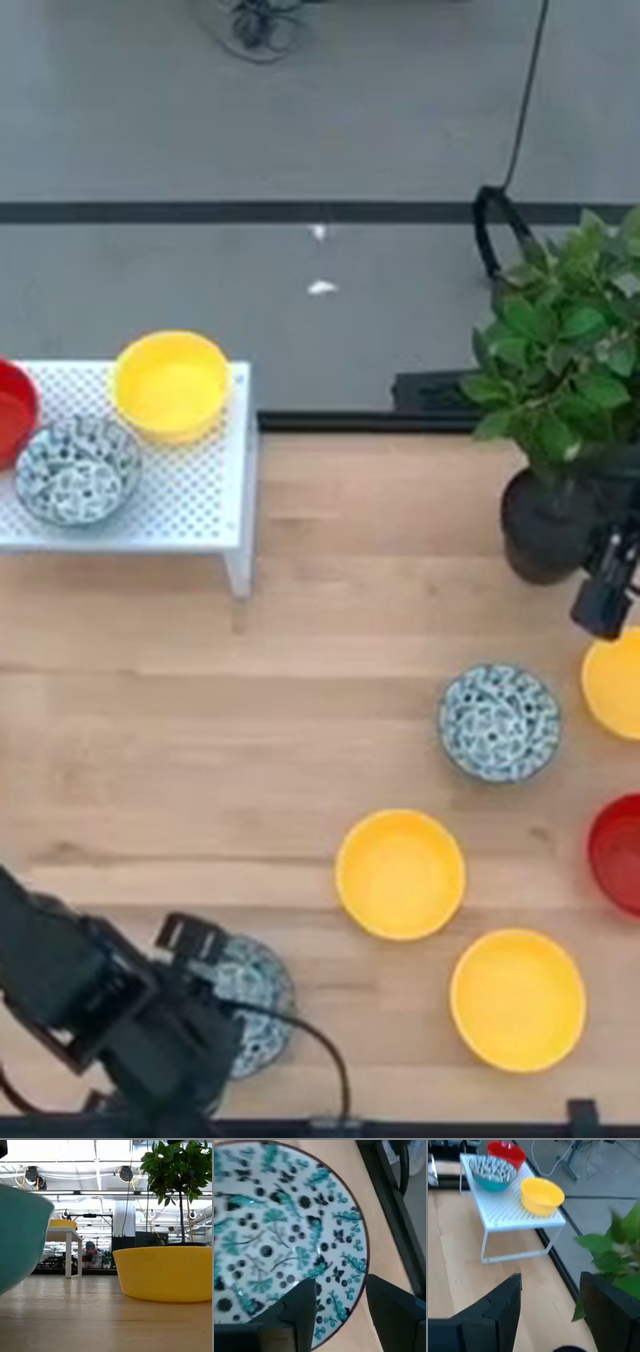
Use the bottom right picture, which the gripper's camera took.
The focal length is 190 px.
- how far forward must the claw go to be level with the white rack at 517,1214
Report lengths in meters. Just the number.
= 0.378
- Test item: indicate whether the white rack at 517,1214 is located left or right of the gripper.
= left
